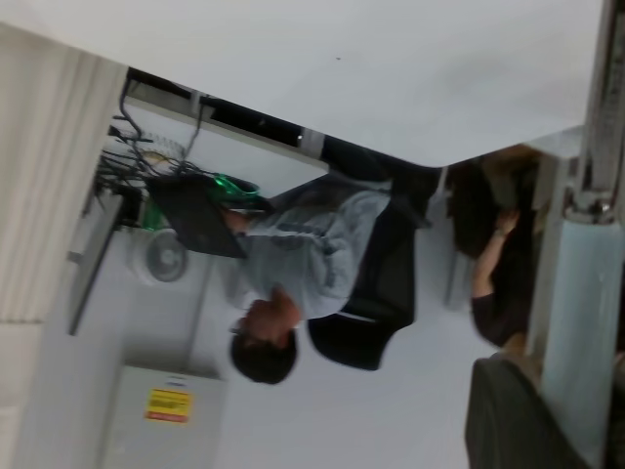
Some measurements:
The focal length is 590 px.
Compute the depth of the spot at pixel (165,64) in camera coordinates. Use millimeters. 644mm
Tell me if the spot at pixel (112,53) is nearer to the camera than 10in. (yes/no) no
